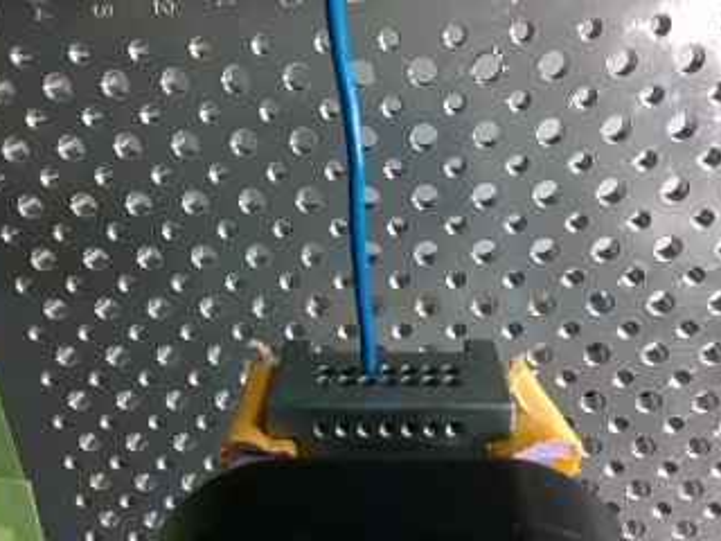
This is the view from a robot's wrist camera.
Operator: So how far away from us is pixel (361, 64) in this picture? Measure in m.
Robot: The camera is 0.215 m from pixel (361, 64).
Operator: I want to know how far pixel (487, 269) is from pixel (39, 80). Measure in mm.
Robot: Somewhere around 162 mm.
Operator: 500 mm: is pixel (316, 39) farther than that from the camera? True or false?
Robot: False
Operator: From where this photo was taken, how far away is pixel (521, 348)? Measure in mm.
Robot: Looks like 246 mm.
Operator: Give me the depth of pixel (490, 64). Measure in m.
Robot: The camera is 0.212 m from pixel (490, 64).
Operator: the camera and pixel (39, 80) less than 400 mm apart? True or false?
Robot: True
